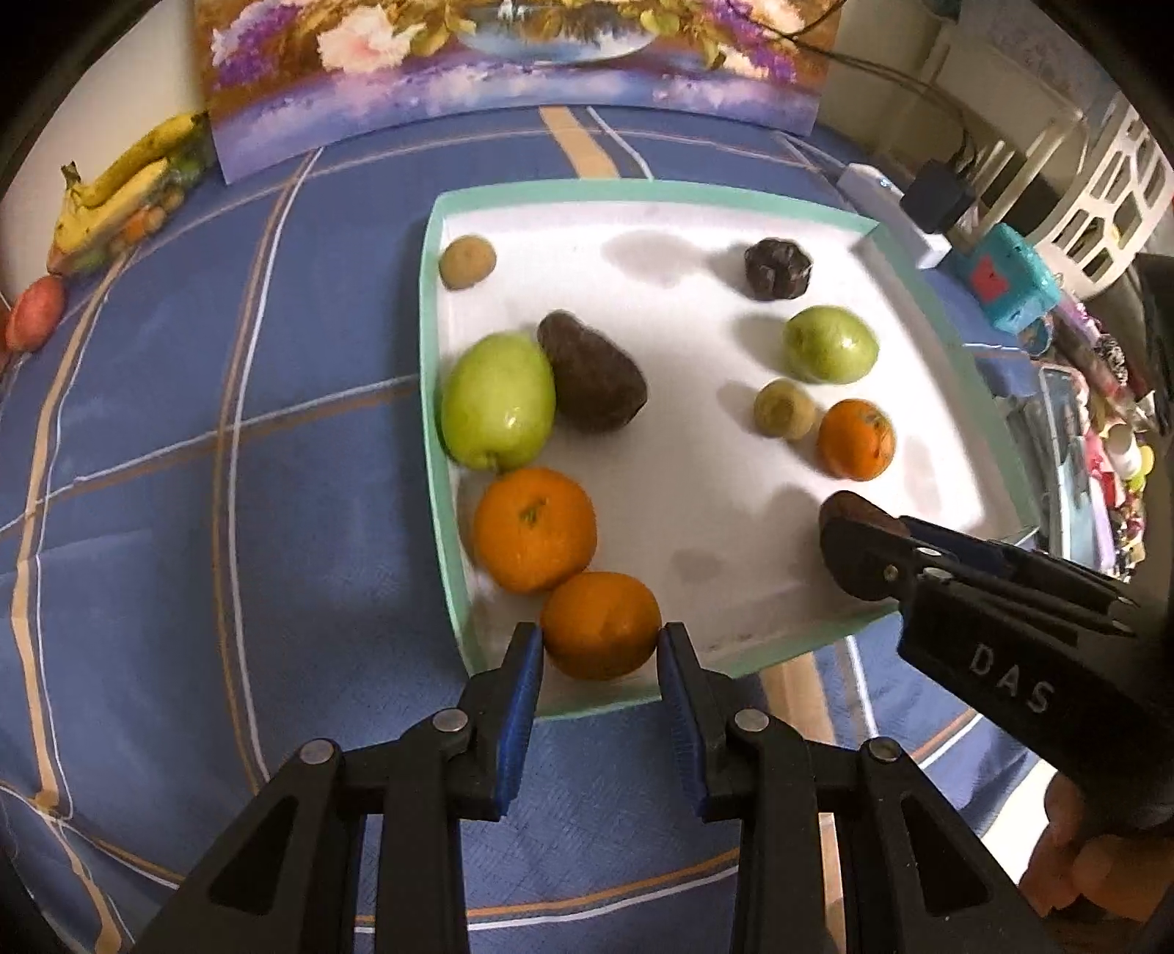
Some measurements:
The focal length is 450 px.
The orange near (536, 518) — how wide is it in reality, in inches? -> Around 1.5 inches
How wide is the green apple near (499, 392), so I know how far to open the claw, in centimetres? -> Around 3.6 centimetres
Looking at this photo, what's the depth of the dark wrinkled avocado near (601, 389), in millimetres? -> Around 148 millimetres
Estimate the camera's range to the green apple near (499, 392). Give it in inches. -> Around 5.2 inches
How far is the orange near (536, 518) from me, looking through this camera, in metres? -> Around 0.125 metres
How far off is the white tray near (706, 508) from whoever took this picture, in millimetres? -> Around 166 millimetres
